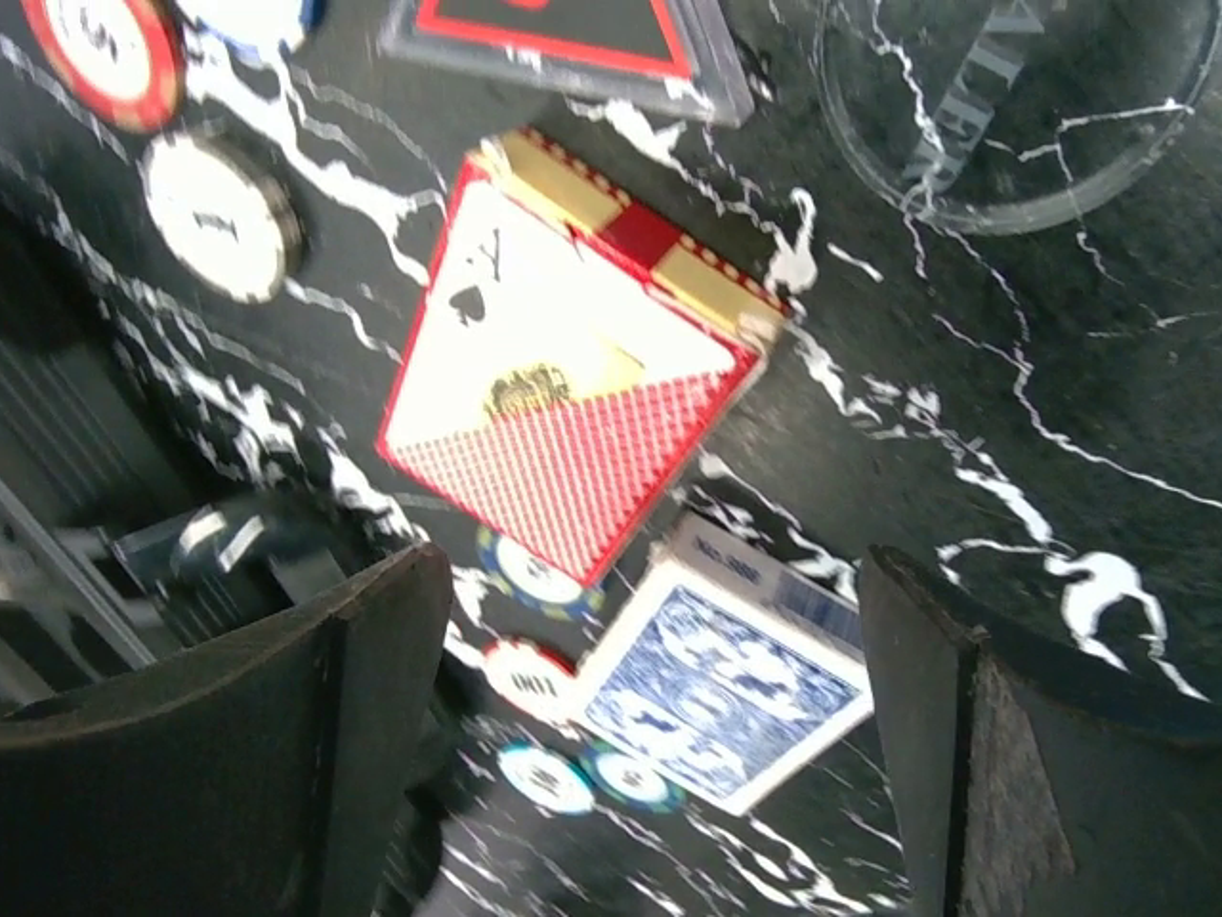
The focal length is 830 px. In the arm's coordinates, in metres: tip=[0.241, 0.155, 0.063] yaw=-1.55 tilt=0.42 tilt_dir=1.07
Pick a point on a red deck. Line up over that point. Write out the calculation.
Red deck: pixel (560, 409)
Going straight down, the gripper lands at: (739, 409)
Gap right in the image ≈ -0.034 m
Gap up in the image ≈ 0.005 m
Image right, in the arm's axes = (cos(yaw), sin(yaw)) = (cos(-1.55), sin(-1.55)) = (0.021, -1.000)
Image up, in the arm's axes = (-sin(yaw), cos(yaw)) = (1.000, 0.021)
Move = gap right × image right + gap up × image up = -0.034 × (0.021, -1.000) + 0.005 × (1.000, 0.021) = (0.004, 0.034) m
Target = tip + move = (0.241, 0.155) + (0.004, 0.034) = (0.245, 0.189) m
Length of the move = √(0.004² + 0.034²) = 0.034 m
Lined up already (within 0.02 m)? 0.034 ≥ 0.02, so no
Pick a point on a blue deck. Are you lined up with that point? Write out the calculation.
Blue deck: pixel (724, 669)
Going straight down, the gripper lands at: (739, 409)
Gap right in the image ≈ 0.005 m
Gap up in the image ≈ -0.071 m
Image right, in the arm's axes = (cos(yaw), sin(yaw)) = (cos(-1.55), sin(-1.55)) = (0.021, -1.000)
Image up, in the arm's axes = (-sin(yaw), cos(yaw)) = (1.000, 0.021)
Move = gap right × image right + gap up × image up = 0.005 × (0.021, -1.000) + (-0.071) × (1.000, 0.021) = (-0.071, -0.006) m
Target = tip + move = (0.241, 0.155) + (-0.071, -0.006) = (0.170, 0.149) m
Length of the move = √((-0.071)² + (-0.006)²) = 0.071 m
Lined up (within 0.02 m)? 0.071 ≥ 0.02, so no
